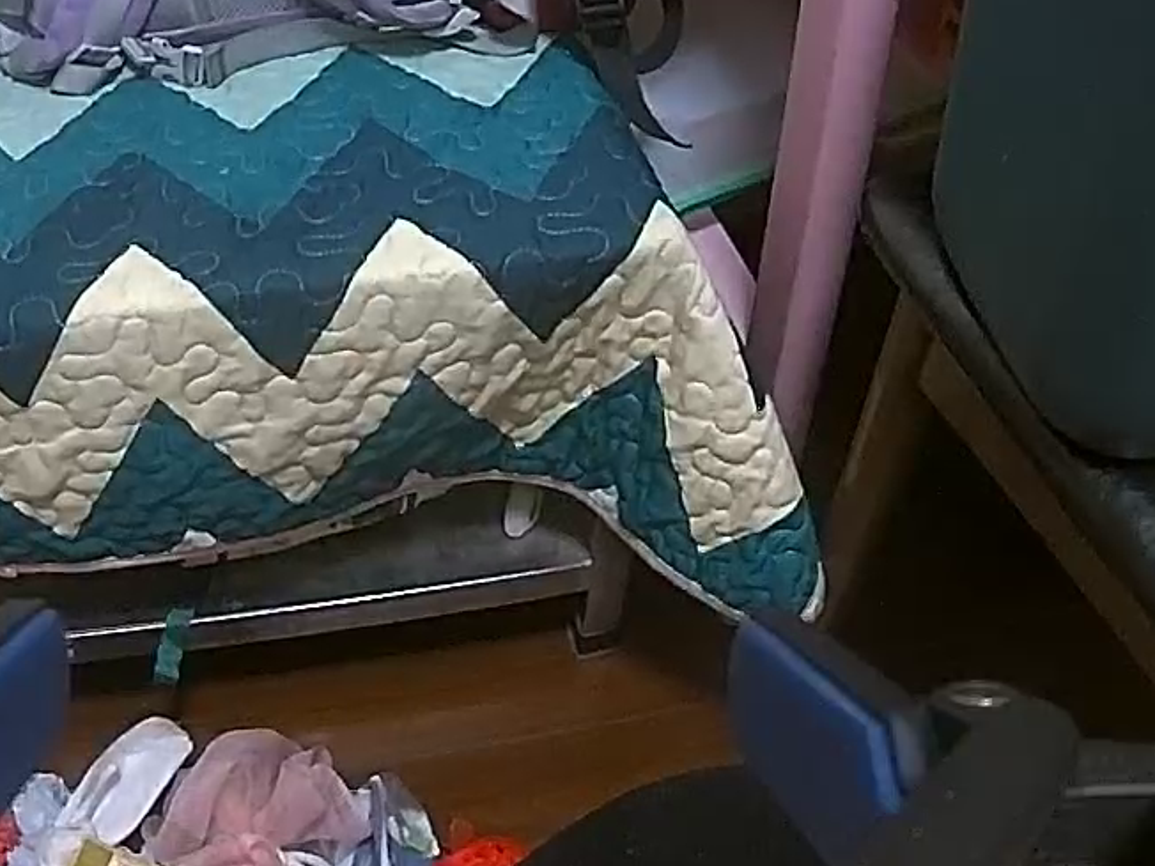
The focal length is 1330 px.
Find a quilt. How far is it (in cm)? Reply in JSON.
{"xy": [4, 332], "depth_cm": 66.0}
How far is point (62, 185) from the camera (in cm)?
75.6
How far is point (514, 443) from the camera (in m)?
0.80
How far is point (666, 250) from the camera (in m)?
0.70
